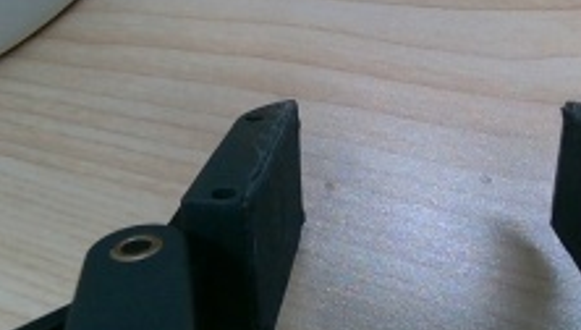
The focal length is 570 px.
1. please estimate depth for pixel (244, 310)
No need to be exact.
8 centimetres.
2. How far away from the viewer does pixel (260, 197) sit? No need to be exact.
8 centimetres.
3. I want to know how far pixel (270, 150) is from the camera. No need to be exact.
8 centimetres.
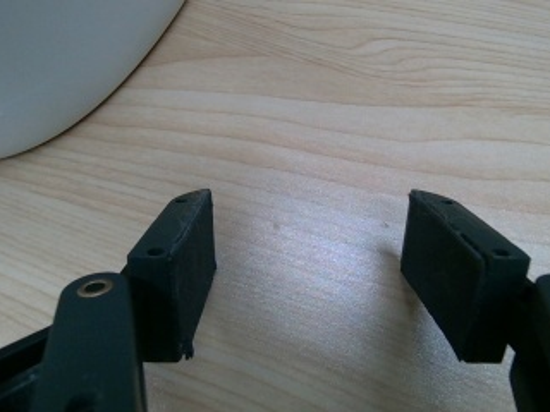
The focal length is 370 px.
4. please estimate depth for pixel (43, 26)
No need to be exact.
11 centimetres.
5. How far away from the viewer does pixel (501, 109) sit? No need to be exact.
14 centimetres.
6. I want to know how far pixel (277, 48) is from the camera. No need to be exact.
16 centimetres.
